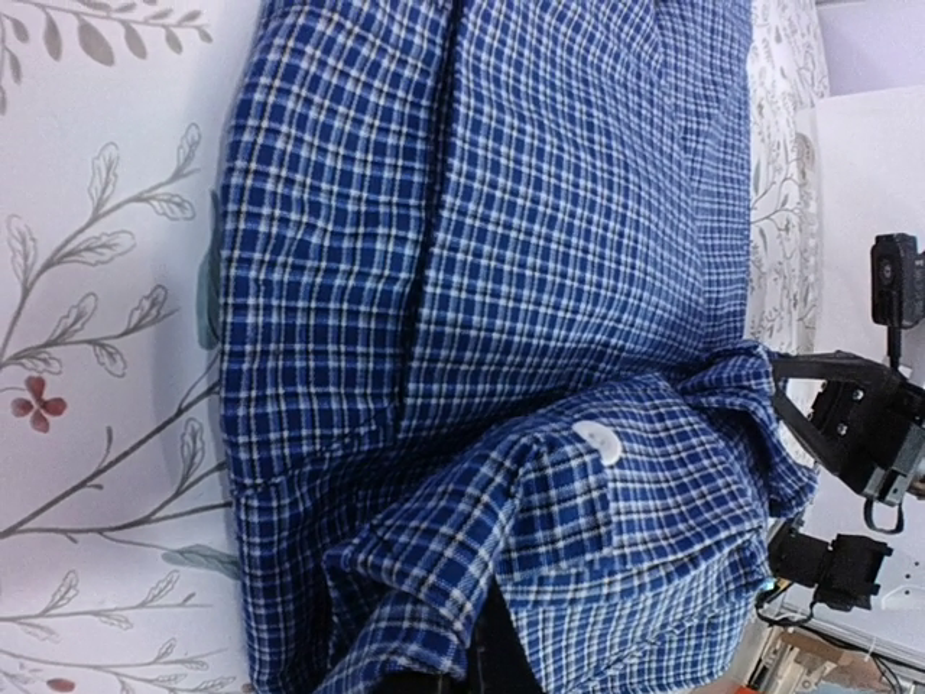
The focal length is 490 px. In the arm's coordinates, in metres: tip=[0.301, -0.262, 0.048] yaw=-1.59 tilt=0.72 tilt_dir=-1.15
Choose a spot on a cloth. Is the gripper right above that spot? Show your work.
Cloth: at (486, 198)
Going straight down, the gripper lands at: (380, 526)
Error right in the picture ≈ 0.031 m
Error up in the picture ≈ 0.082 m
Picture right, in the arm's axes = (cos(yaw), sin(yaw)) = (cos(-1.59), sin(-1.59)) = (-0.019, -1.000)
Picture up, in the arm's axes = (-sin(yaw), cos(yaw)) = (1.000, -0.019)
Move = error right * picture right + error up * picture up = 0.031 * (-0.019, -1.000) + 0.082 * (1.000, -0.019) = (0.081, -0.033) m
Target = tip + move = (0.301, -0.262) + (0.081, -0.033) = (0.382, -0.295) m
Distance to move = sqrt(0.081^2 + (-0.033)^2) = 0.087 m
Lined up (within 0.02 m)? 0.087 >= 0.02, so no
